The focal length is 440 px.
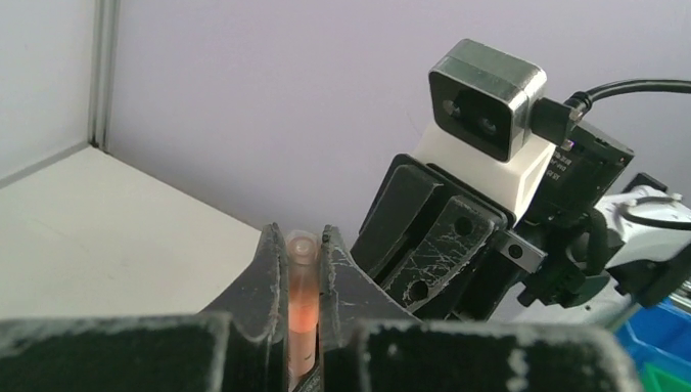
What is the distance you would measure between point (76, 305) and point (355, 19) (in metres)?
0.574

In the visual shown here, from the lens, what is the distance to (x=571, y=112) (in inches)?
6.84

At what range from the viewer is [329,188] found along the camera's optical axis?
828 millimetres

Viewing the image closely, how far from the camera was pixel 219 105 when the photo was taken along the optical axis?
2.652 ft

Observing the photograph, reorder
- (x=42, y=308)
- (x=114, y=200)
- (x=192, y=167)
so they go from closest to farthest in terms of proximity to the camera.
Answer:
(x=42, y=308) → (x=114, y=200) → (x=192, y=167)

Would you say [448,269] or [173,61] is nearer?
[448,269]

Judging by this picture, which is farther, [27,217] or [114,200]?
[114,200]

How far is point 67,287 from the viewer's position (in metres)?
0.572

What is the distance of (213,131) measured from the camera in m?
0.836

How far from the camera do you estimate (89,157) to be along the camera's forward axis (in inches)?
31.27

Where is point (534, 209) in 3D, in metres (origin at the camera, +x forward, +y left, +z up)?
(0.256, -0.106, -0.007)

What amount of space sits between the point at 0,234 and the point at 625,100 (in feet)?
2.997

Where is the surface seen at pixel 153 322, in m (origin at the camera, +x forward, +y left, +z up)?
(0.033, 0.015, -0.010)

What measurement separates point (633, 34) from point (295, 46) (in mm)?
482

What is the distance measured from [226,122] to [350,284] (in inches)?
30.59

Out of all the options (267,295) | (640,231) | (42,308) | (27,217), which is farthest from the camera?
(27,217)

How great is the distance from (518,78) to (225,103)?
2.310 ft

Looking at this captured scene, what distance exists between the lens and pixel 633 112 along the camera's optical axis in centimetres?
64.9

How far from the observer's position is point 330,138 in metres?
0.782

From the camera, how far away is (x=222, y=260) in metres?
0.719

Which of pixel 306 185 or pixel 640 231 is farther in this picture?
pixel 306 185

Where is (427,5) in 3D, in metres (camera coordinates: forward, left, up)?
(0.647, -0.120, 0.280)

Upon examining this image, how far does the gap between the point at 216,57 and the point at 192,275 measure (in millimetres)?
384
